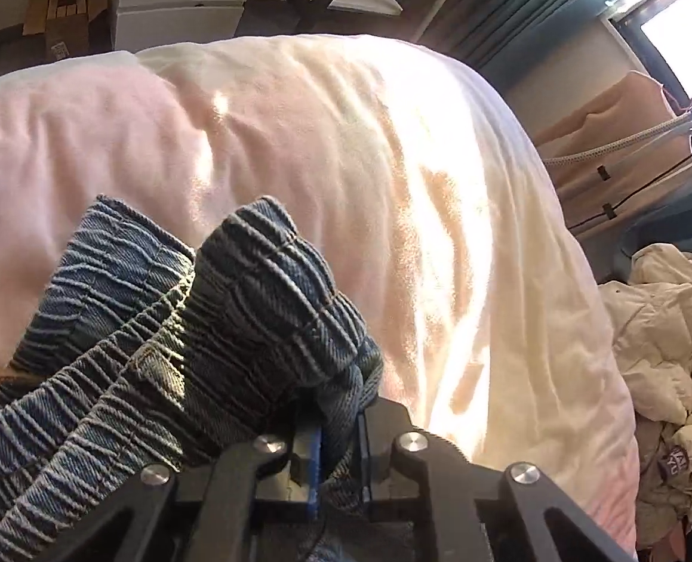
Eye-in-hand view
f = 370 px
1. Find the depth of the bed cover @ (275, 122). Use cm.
I'd estimate 14.4 cm.
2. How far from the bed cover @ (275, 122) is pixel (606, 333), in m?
About 0.305 m, straight-line.
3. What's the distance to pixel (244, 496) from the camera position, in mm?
It's roughly 58 mm from the lens.
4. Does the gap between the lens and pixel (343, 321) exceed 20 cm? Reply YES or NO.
NO.
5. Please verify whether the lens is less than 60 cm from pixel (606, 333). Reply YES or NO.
YES.
